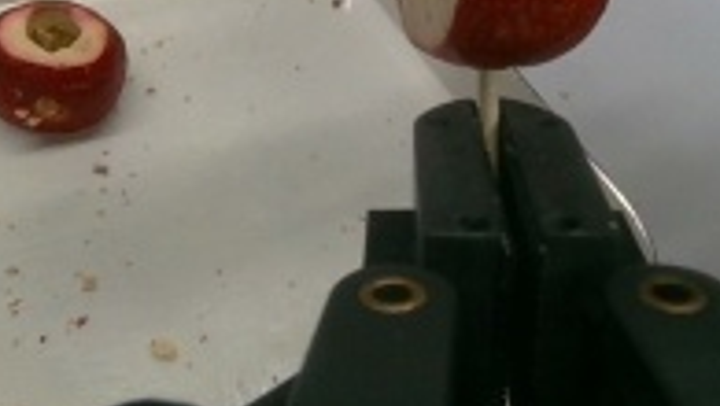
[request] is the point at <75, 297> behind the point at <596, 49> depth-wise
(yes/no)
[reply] No
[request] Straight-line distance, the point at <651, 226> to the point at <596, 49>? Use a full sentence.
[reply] From the point at <651, 226> to the point at <596, 49> it is 7 cm.
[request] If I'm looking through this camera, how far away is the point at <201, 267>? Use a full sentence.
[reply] The distance between the camera and the point at <201, 267> comes out to 17 cm.
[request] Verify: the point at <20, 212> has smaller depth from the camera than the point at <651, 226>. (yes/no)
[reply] Yes
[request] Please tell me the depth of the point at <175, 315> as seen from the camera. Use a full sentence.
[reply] The point at <175, 315> appears at a camera distance of 16 cm.
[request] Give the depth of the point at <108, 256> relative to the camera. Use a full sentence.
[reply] The point at <108, 256> lies at roughly 16 cm from the camera.
